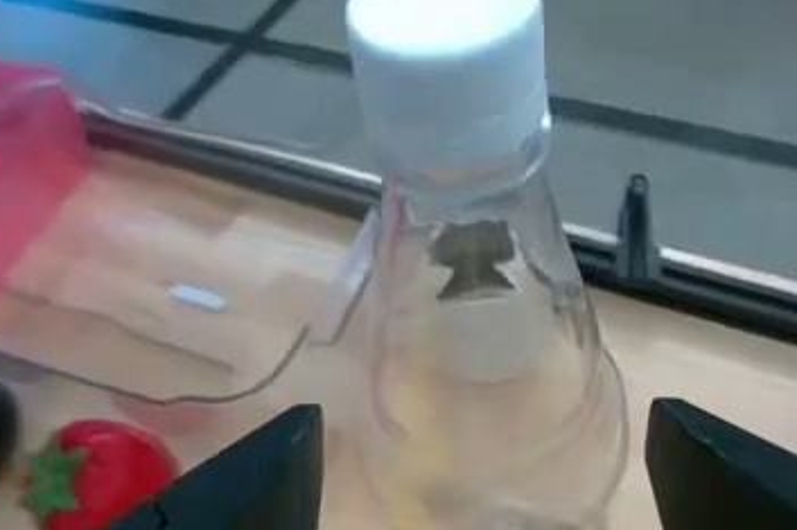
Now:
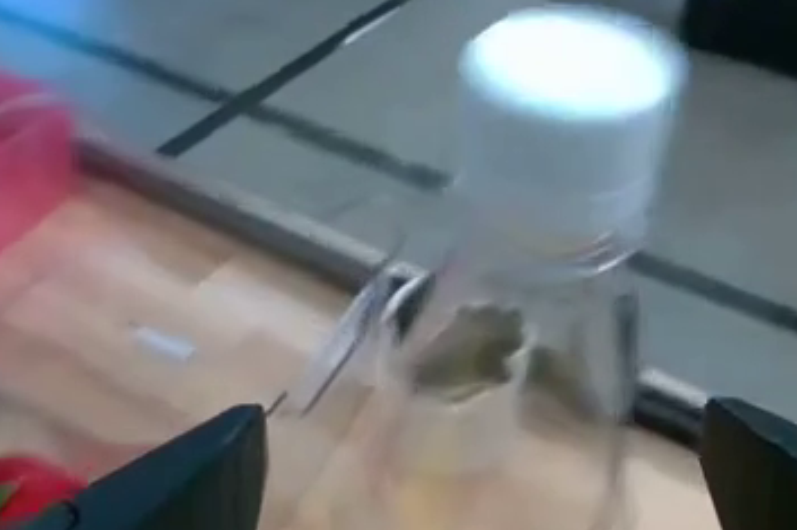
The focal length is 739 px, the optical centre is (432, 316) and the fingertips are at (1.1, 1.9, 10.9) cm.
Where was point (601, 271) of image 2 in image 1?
[526, 179]
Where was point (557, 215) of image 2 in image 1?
[458, 144]
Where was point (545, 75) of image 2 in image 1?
[415, 20]
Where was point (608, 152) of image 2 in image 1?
[471, 83]
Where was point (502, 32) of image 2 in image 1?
out of view
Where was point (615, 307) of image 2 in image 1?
[546, 213]
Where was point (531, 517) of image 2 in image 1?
[530, 403]
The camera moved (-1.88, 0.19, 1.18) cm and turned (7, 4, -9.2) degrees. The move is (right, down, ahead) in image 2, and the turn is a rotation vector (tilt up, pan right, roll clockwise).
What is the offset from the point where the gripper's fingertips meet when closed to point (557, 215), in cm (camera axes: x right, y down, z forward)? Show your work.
Same point in image 1: (458, 144)
Lens distortion: small
Corrected for the turn = (458, 144) rotated by (-7, -4, 9.2) degrees = (426, 239)
Disparity in x = 426 − 557 = -131 px
Pixels from centre = 426 − 432 = -6 px
Depth = (focal length × move right − pixels from centre × move ahead) ÷ disparity = (739 × (-1.88) − (-6) × 1.18) ÷ (-131) = (-1389.32 − (-7.08)) ÷ (-131) = -1382.24 ÷ (-131) = 10.6 cm
Right of the camera = (x − centre x) × depth ÷ focal length = (557 − 432) × 10.6 ÷ 739 = 1.8 cm
Down from the camera = (y − centre y) × depth ÷ focal length = (215 − 316) × 10.6 ÷ 739 = -1.4 cm
From the fingertips = (right, down, depth) − fingertips = (1.8, -1.4, 10.6) − (1.1, 1.9, 10.9) = (0.7, -3.3, -0.3) cm
Between the fingers? no
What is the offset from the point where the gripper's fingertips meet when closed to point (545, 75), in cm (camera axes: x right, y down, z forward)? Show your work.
Same point in image 1: (415, 20)
Lens distortion: small
Corrected for the turn = (415, 20) rotated by (-7, -4, 9.2) degrees = (404, 117)
Disparity in x = 404 − 545 = -141 px
Pixels from centre = 404 − 432 = -28 px
Depth = (focal length × move right − pixels from centre × move ahead) ÷ disparity = (739 × (-1.88) − (-28) × 1.18) ÷ (-141) = (-1389.32 − (-33.04)) ÷ (-141) = -1356.28 ÷ (-141) = 9.6 cm
Right of the camera = (x − centre x) × depth ÷ focal length = (545 − 432) × 9.6 ÷ 739 = 1.5 cm
Down from the camera = (y − centre y) × depth ÷ focal length = (75 − 316) × 9.6 ÷ 739 = -3.1 cm
From the fingertips = (right, down, depth) − fingertips = (1.5, -3.1, 9.6) − (1.1, 1.9, 10.9) = (0.4, -5.0, -1.3) cm
Between the fingers? no
